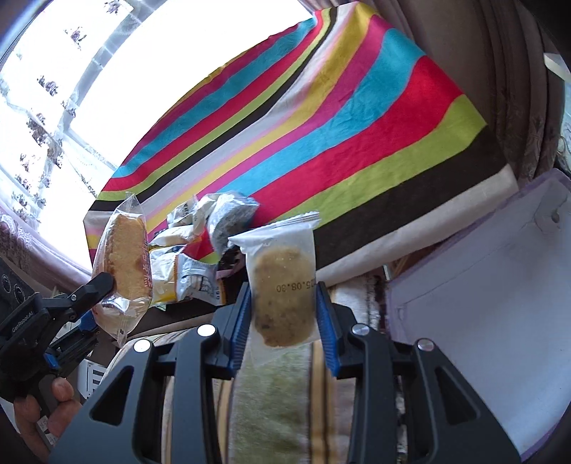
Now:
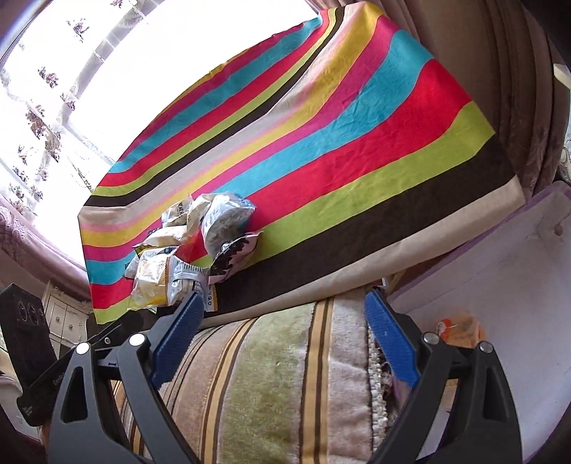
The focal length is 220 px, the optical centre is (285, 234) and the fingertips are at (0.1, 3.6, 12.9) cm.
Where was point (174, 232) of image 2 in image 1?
[181, 232]
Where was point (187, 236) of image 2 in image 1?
[194, 234]
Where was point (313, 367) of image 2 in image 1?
[319, 351]
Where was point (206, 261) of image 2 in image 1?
[213, 257]
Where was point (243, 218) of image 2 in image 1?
[248, 216]
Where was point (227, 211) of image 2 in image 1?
[232, 209]
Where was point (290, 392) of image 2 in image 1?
[298, 374]
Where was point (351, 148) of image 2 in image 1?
[349, 145]
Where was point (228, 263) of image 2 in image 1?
[235, 258]
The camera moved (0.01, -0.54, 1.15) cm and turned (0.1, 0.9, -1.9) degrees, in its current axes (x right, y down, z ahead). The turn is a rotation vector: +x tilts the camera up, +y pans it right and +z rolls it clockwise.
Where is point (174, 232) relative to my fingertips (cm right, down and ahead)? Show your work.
In image 1: (181, 232)
Lens distortion: small
With the camera's turn undone = (181, 232) rotated by (-0.1, -0.9, 1.9) degrees = (177, 229)
Shift in x = 177 - 174 = 3 px, too small to triangulate
Depth by eye ~ 28.7 cm
Right of the camera ~ -15.9 cm
Down from the camera ~ -0.3 cm
From the fingertips = (right, down, depth) - fingertips = (-15.9, -0.3, 28.7) - (0.1, 3.6, 12.9) = (-16.0, -3.9, 15.8) cm
Would the fingertips close on that exact spot? no
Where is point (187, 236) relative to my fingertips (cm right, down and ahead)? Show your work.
In image 1: (194, 234)
Lens distortion: small
With the camera's turn undone = (194, 234) rotated by (-0.1, -0.9, 1.9) degrees = (190, 231)
Shift in y = 231 - 236 = -5 px, too small to triangulate
Depth by eye ~ 28.7 cm
Right of the camera ~ -13.7 cm
Down from the camera ~ 0.2 cm
From the fingertips = (right, down, depth) - fingertips = (-13.7, 0.2, 28.7) - (0.1, 3.6, 12.9) = (-13.8, -3.4, 15.8) cm
Would the fingertips close on that exact spot? no
